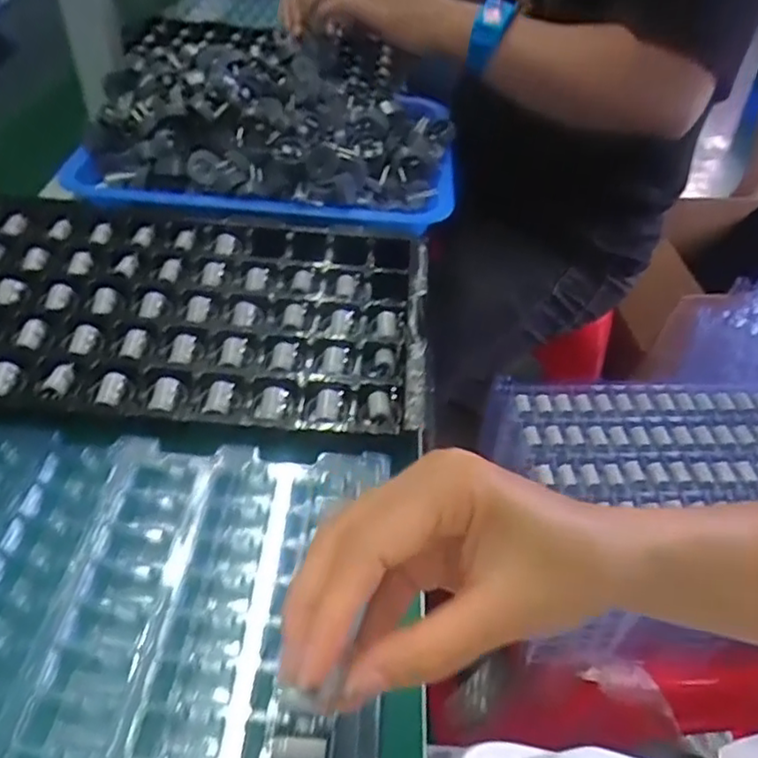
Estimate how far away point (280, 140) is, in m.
0.517
